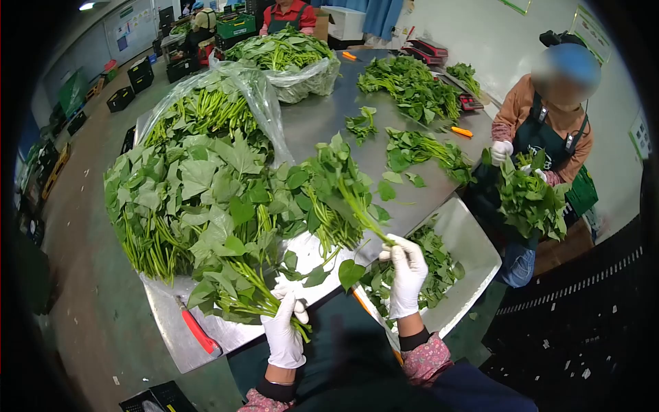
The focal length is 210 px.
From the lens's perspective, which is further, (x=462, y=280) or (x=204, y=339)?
(x=462, y=280)

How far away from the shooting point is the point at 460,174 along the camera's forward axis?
705 mm

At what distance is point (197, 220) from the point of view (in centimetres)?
33.7

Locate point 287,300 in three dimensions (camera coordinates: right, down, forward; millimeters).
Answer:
(-78, 153, 311)

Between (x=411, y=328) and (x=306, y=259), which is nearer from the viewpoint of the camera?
(x=411, y=328)

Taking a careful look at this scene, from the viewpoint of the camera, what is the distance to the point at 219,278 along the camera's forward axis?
0.255 metres

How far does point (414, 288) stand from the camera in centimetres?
32.9

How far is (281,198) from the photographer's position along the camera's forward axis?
0.534m

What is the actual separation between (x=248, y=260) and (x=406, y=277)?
284 mm

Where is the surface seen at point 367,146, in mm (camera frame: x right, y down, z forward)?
(124, -234, 794)

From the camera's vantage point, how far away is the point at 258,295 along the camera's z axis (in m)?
0.318

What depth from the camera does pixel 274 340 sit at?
0.281 m

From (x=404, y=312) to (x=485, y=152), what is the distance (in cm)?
48.8

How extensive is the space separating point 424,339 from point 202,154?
56.5cm

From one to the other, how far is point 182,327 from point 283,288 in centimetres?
34.2

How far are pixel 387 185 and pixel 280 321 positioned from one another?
1.665 ft

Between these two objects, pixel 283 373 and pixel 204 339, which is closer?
pixel 283 373

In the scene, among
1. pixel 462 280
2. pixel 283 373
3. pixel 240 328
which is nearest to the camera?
pixel 283 373

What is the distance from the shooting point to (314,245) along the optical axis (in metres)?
0.526

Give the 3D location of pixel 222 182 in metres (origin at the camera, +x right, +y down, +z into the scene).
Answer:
(-0.203, -0.042, 0.338)

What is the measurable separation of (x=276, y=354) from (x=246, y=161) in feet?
1.215

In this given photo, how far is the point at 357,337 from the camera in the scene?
0.459m

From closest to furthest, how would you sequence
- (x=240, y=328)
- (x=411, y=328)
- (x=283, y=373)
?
(x=283, y=373) < (x=411, y=328) < (x=240, y=328)
